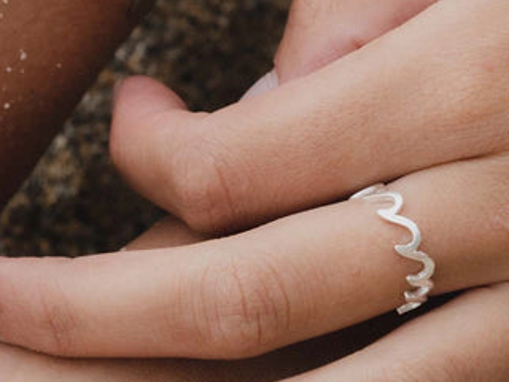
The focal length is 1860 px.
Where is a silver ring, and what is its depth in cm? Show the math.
Pixel: (407, 249)
Opposite edges: (379, 182), (425, 301)
Apparent size = sqrt((425 - 379)^2 + (301 - 182)^2) = 128 px
Actual size ≈ 1.8 cm
Distance = focal length * actual size / apparent size = 1860 * 1.8 / 128 = 26.2 cm
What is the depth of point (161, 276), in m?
0.265
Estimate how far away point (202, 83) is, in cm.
35.1
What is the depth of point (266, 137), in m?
0.264
